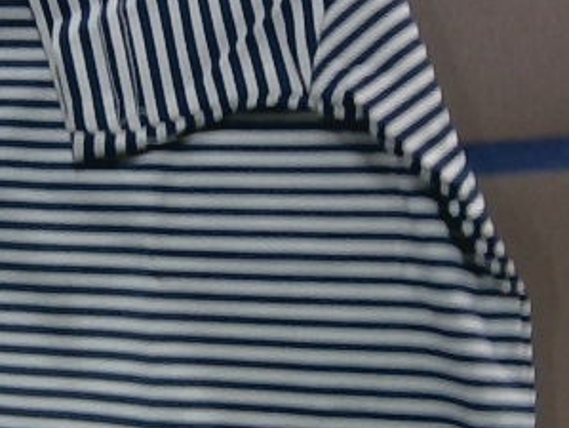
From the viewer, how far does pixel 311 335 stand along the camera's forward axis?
24.9 cm

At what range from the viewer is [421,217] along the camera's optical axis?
0.801 ft

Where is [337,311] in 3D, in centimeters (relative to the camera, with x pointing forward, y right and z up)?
(24.9, 1.5, -2.7)

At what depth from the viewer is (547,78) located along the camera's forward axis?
0.246 meters

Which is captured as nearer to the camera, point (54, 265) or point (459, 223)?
point (459, 223)

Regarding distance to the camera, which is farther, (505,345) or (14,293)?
(14,293)

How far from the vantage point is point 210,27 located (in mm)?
254

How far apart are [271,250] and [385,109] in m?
0.052

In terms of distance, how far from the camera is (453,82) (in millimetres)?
250

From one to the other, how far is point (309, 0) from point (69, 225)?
9.5 cm

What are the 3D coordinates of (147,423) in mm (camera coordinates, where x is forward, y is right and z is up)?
(252, -39, -60)

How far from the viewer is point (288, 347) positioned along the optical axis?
0.820 feet

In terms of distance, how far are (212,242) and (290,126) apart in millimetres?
40

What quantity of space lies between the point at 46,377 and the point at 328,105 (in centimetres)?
11.5

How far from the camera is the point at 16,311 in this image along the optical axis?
260 mm

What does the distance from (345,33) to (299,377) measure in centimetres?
9.7

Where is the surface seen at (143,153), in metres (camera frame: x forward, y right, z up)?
(0.257, -0.041, 0.018)

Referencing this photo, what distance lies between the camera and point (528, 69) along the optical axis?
0.247 metres

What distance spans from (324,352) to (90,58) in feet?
0.358

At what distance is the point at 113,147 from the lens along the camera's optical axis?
0.254 metres
